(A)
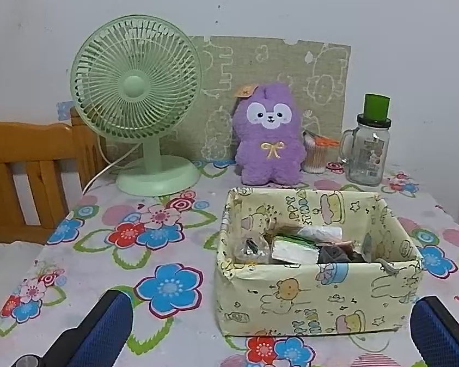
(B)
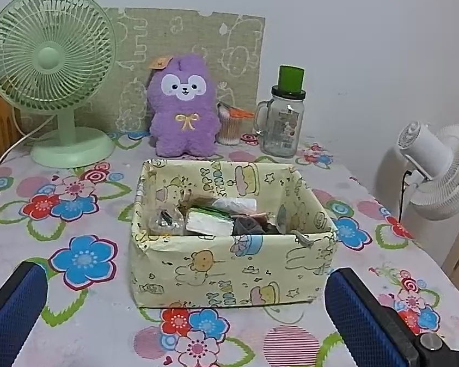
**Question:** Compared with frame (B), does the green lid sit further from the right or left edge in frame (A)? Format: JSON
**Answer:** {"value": "left"}

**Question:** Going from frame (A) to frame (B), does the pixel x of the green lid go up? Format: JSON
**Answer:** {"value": "no"}

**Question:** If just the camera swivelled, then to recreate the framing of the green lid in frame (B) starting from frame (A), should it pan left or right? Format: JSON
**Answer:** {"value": "right"}

